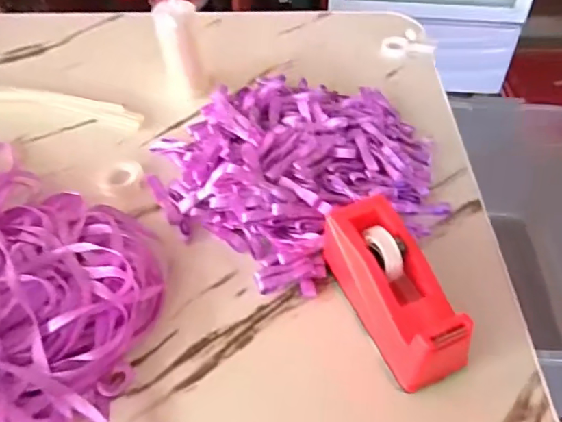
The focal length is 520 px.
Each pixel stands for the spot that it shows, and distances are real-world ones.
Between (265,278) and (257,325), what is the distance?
4.4cm

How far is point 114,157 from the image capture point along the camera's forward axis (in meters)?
0.591

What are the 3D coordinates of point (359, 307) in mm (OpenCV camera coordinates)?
(68, 83, 441)

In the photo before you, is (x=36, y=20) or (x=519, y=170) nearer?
(x=36, y=20)

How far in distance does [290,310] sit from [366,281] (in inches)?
3.10

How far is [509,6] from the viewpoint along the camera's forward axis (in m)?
1.564

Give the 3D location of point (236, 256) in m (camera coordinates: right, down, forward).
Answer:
(-0.042, 0.043, 0.489)

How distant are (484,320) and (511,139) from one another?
667 millimetres

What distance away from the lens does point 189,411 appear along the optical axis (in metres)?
0.403

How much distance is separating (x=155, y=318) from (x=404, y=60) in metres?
0.494

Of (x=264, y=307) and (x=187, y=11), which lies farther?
(x=187, y=11)

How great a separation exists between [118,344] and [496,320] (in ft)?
1.038

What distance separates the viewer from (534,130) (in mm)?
948

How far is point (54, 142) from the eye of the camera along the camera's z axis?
617mm

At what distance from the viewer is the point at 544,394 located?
40.3 centimetres

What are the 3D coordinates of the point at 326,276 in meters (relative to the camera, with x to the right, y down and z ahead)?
(0.042, 0.060, 0.472)

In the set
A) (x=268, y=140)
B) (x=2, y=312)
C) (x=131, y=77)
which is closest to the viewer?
(x=2, y=312)

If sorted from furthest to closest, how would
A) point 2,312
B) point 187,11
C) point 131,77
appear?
point 131,77 > point 187,11 > point 2,312

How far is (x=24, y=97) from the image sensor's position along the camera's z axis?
1.983 ft

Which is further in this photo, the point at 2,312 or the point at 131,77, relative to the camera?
the point at 131,77

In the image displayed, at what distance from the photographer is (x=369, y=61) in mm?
724

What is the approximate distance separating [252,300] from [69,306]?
0.494 ft

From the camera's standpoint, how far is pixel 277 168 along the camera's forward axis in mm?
518
